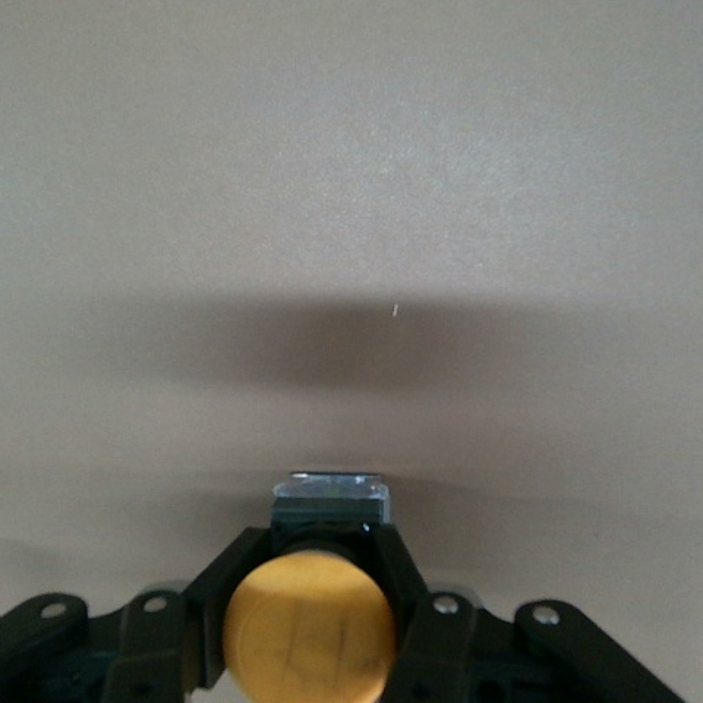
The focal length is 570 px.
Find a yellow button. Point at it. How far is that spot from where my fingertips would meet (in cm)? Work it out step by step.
Where the fingertips would meet: pixel (323, 560), depth: about 16.4 cm
Yellow button: pixel (309, 633), depth: about 12.0 cm
Forward = object depth - fingertip depth = 12.0 - 16.4 = -4.4 cm
Right of the fingertips: about 0.0 cm
Down from the fingertips: about 0.0 cm
Total distance = sqrt(forward^2 + right^2 + down^2) = sqrt((-4.4)^2 + 0.0^2 + 0.0^2) = 4.4 cm
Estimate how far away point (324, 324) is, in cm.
19.2
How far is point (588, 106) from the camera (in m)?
0.177
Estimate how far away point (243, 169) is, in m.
0.186
